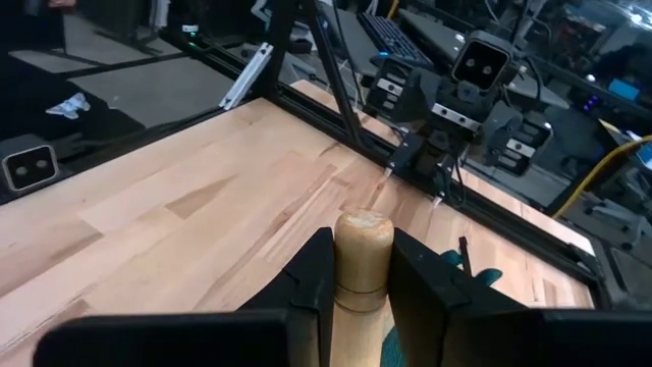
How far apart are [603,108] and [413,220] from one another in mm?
3644

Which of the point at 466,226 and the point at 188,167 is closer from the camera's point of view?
the point at 188,167

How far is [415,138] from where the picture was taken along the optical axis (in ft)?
2.148

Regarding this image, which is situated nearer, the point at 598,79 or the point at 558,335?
the point at 558,335

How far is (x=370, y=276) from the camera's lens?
92 millimetres

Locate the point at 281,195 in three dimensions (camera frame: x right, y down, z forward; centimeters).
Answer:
(-7.5, 1.6, 48.8)

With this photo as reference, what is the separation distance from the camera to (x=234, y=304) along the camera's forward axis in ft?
1.109

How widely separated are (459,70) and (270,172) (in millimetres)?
307

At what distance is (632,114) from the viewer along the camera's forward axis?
300.3 centimetres

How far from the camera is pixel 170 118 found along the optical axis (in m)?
0.532

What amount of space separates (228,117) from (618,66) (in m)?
3.805

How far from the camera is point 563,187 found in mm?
3338

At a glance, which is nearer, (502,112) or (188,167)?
(502,112)

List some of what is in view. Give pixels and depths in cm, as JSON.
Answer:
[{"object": "light wooden handle", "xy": [364, 259], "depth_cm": 9.0}]

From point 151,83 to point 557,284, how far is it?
7.659 ft

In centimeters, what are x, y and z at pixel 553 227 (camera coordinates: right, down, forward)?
(47.2, 9.3, 69.9)

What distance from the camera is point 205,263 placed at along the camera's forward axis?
1.185 feet

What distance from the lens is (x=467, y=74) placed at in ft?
1.105
